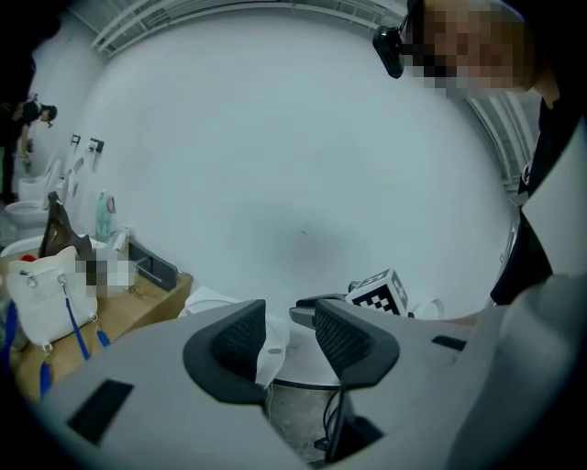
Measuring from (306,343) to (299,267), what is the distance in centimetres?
44.5

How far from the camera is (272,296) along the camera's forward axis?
23.15 inches

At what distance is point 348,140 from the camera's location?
50.4 cm

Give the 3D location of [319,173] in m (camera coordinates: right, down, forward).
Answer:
(0.100, -0.239, 0.522)

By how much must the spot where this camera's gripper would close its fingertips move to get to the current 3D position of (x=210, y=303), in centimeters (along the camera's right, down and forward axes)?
(-24.8, 14.9, 22.8)

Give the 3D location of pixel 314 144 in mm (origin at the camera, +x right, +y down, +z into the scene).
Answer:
(80, -359, 504)

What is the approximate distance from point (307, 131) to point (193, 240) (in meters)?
0.68

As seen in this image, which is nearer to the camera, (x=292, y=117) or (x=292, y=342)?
(x=292, y=117)

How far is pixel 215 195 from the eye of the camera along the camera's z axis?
0.52 metres

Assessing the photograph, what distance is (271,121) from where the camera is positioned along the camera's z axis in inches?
19.09

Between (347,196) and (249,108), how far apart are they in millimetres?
577

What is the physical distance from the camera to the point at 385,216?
0.56m

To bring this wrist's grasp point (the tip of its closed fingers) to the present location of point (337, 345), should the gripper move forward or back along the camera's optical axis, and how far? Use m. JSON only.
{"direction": "back", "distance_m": 0.031}

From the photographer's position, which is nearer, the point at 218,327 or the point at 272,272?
the point at 218,327

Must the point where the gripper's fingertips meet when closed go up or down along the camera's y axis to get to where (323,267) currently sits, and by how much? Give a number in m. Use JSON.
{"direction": "down", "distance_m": 0.094}

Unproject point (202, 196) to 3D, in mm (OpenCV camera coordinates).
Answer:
(-395, -155, 523)

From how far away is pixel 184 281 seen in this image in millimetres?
516

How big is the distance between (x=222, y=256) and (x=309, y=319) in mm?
488

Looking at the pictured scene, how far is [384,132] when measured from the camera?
50.1cm

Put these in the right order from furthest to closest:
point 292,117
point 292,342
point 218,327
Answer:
point 292,342, point 292,117, point 218,327

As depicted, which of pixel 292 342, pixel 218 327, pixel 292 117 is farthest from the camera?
pixel 292 342

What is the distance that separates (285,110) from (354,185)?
0.44m

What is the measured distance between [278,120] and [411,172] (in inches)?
26.14

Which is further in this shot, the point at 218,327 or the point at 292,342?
the point at 292,342

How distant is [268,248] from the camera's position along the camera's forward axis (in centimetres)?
55.9

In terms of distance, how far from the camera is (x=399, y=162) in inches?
20.57

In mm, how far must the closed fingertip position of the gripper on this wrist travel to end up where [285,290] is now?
517
